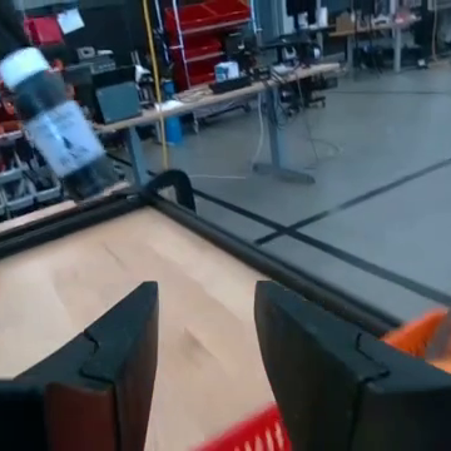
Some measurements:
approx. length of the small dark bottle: 4 inches
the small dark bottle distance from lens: 10 inches
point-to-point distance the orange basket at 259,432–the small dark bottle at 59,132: 8 inches
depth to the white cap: 9 inches
